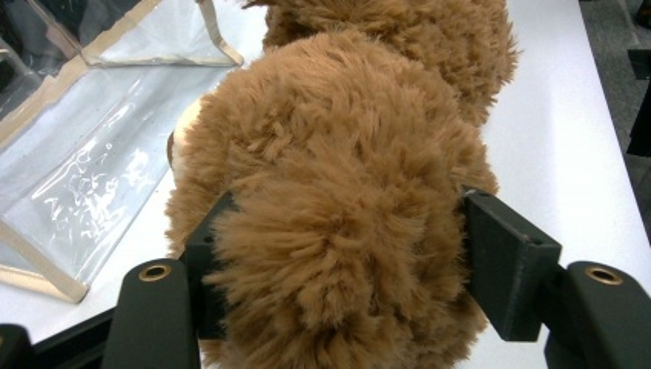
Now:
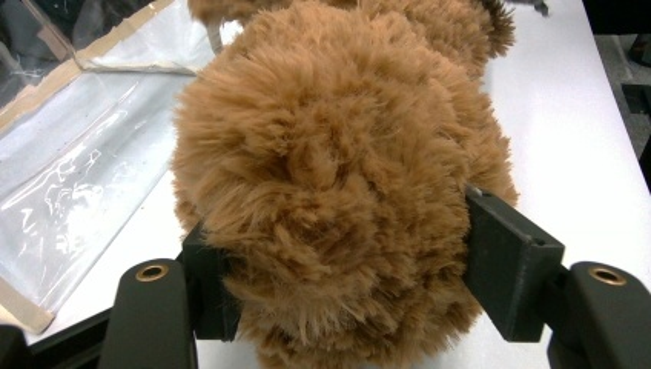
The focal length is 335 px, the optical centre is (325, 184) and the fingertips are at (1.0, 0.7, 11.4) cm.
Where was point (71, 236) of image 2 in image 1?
[94, 220]
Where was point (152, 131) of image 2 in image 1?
[160, 121]
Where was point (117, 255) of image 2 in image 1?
[137, 235]
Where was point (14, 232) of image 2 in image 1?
[45, 219]
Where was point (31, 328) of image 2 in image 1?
[70, 297]
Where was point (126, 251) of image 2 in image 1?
[145, 231]
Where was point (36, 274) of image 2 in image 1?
[69, 253]
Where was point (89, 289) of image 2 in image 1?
[116, 265]
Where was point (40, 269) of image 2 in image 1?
[72, 249]
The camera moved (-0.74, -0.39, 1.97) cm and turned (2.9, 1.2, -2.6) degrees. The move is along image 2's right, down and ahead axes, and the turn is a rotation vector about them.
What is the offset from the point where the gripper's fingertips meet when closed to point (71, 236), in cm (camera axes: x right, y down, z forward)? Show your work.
Match in image 1: (94, 220)
Lens distortion: small
Without the rotation = (94, 220) rotated by (-2.9, -1.2, 2.6) degrees = (80, 227)
Disparity in x = 80 − 71 = 9 px, too small to triangulate
Depth ≈ 22.2 cm
Right of the camera ≈ -17.1 cm
Down from the camera ≈ 3.4 cm
From the fingertips = (right, down, depth) − fingertips = (-17.1, 3.4, 22.2) − (1.0, 0.7, 11.4) = (-18.1, 2.7, 10.8) cm
Would the fingertips close on that exact spot? no
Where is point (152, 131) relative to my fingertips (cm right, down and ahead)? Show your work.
Match in image 1: (160, 121)
Lens distortion: small
Without the rotation = (160, 121) rotated by (-2.9, -1.2, 2.6) degrees = (155, 130)
Disparity in x = 155 − 152 = 3 px, too small to triangulate
Depth ≈ 28.4 cm
Right of the camera ≈ -14.8 cm
Down from the camera ≈ -4.6 cm
From the fingertips = (right, down, depth) − fingertips = (-14.8, -4.6, 28.4) − (1.0, 0.7, 11.4) = (-15.8, -5.3, 17.0) cm
Would the fingertips close on that exact spot? no
